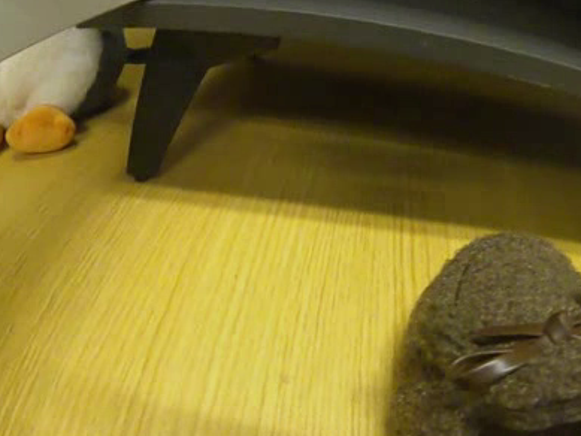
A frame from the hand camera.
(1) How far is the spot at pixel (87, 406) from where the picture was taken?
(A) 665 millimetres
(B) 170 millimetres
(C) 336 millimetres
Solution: B
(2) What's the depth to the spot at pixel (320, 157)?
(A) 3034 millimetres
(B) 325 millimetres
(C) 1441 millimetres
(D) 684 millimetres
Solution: B
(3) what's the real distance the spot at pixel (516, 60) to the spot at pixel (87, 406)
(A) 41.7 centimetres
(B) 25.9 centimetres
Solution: B
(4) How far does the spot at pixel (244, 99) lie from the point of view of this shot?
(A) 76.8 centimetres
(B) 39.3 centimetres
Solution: B
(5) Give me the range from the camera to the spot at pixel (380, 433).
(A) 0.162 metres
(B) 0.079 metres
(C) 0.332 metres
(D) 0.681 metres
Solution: A
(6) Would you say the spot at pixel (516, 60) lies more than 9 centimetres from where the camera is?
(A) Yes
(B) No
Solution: A
